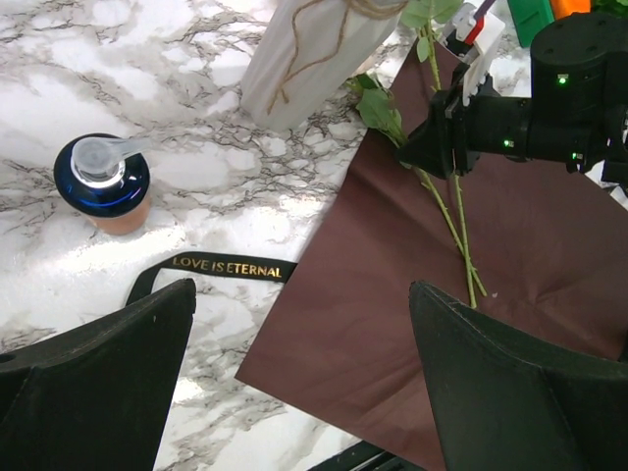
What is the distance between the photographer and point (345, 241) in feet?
1.516

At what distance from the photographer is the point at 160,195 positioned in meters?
0.385

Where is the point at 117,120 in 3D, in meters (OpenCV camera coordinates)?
(-0.196, -0.118, 0.374)

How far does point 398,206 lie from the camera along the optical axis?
0.497m

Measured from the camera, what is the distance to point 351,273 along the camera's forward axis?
462 millimetres

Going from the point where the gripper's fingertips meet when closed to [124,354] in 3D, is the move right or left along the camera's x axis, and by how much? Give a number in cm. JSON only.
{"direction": "left", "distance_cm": 4.2}

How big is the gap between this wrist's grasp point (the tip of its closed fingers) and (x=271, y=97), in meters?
0.263

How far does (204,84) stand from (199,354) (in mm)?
284

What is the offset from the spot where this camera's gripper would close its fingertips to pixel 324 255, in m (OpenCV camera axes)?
(0.015, -0.001, 0.300)

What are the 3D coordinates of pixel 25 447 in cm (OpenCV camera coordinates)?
(-5.0, 3.5, 6.5)

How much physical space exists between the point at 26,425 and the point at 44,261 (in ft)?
1.117

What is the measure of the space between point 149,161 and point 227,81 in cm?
12.4

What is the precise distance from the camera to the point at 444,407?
0.362 ft

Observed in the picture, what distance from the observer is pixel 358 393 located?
457mm

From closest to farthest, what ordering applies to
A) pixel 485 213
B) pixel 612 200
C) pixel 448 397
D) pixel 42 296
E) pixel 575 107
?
pixel 448 397 → pixel 575 107 → pixel 42 296 → pixel 485 213 → pixel 612 200

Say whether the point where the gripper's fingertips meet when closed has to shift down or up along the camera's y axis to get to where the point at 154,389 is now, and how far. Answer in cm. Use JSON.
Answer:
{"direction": "down", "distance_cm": 2.5}

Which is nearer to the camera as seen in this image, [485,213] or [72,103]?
[72,103]

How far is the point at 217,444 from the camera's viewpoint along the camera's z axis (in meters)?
0.389

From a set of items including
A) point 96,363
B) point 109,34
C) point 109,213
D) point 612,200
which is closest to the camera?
point 96,363

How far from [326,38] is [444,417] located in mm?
250

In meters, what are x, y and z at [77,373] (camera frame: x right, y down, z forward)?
(-0.048, 0.027, 0.077)

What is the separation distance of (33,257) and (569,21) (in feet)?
1.585

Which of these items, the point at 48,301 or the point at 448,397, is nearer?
the point at 448,397

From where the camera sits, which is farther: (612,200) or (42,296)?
(612,200)

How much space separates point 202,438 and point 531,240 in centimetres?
53.2

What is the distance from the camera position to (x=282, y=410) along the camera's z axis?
1.374ft

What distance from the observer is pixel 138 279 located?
37.0 centimetres
